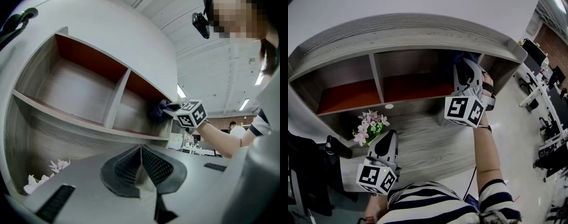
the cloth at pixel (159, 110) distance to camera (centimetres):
34.9
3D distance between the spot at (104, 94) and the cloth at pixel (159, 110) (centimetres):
27.2
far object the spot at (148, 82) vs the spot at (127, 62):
spot at (127, 62)
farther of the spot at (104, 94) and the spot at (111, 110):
spot at (104, 94)
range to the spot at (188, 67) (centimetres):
153.7
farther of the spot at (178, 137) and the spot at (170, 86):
spot at (170, 86)
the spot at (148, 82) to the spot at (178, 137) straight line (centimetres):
38.3
